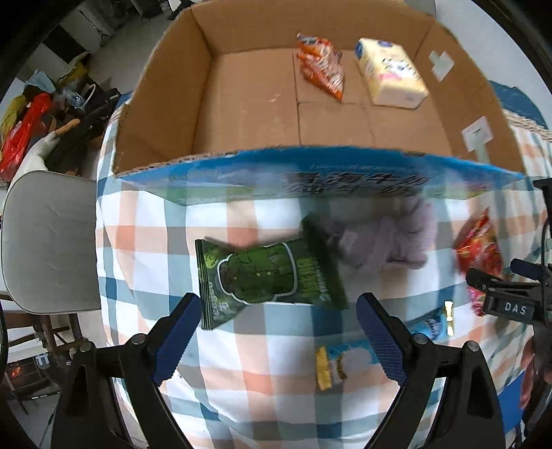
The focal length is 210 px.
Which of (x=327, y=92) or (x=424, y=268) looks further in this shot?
(x=327, y=92)

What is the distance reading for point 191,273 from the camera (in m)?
0.197

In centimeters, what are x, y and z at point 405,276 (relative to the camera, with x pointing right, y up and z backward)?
(12.7, -4.2, -18.0)

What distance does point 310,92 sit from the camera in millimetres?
208

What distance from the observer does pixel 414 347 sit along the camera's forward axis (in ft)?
0.197

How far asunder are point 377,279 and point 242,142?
0.195 m

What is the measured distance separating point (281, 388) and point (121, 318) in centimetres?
21.2

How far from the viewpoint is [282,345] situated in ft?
0.595

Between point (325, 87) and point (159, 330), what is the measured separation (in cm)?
25.7

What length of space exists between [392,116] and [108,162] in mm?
388

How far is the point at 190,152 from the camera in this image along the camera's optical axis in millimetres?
213

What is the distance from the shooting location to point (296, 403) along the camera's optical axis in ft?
0.560

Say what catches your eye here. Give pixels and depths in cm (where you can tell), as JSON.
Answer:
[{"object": "grey chair", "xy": [48, 241]}, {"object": "orange snack bag", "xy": [322, 67], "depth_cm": 17.1}, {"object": "pale yellow tissue pack", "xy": [392, 75], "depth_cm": 15.1}, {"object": "green snack bag", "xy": [265, 280]}, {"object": "cardboard box", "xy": [161, 103], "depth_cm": 16.1}, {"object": "blue-yellow packet", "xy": [341, 362], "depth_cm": 16.8}]

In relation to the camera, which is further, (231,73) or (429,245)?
(231,73)

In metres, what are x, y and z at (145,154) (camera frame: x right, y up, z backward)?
(-0.117, 0.070, -0.152)

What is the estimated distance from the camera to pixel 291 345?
0.181 metres

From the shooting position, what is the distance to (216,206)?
0.199 metres

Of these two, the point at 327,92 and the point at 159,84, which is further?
the point at 327,92
